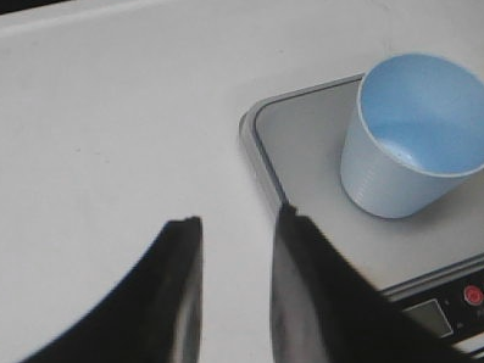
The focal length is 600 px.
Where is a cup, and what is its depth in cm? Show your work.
Position in the image: (427, 123)
Edge pixels: (341, 175), (482, 82)
Size in the image = √((482 − 341)² + (175 − 82)²) = 169 px
Physical size ≈ 9.4 cm
Distance from the camera = focal length × physical size / size in the image = 600 × 9.4 / 169 = 33.4 cm
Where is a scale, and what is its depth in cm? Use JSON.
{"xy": [454, 263], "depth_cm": 35.5}
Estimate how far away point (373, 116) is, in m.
0.348
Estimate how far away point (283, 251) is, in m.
0.107
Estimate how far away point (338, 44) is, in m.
0.479
